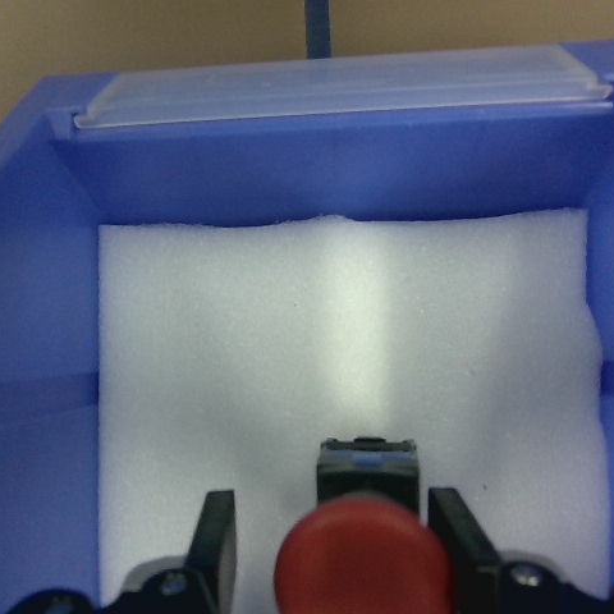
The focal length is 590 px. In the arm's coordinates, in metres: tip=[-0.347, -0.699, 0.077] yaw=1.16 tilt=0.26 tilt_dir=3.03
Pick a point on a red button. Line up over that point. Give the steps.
Red button: pixel (358, 555)
Where the gripper would land: (330, 521)
Gap right in the picture ≈ 0.007 m
Gap up in the picture ≈ -0.003 m
Picture right, in the arm's axes = (cos(yaw), sin(yaw)) = (cos(1.16), sin(1.16)) = (0.399, 0.917)
Picture up, in the arm's axes = (-sin(yaw), cos(yaw)) = (-0.917, 0.399)
Move = gap right · picture right + gap up · picture up = 0.007 · (0.399, 0.917) + (-0.003) · (-0.917, 0.399) = (0.006, 0.005) m
Target = tip + move = (-0.347, -0.699) + (0.006, 0.005) = (-0.341, -0.694) m
Distance to move = √(0.006² + 0.005²) = 0.008 m
Lined up before the move (within 0.02 m)? 0.008 < 0.02, so yes
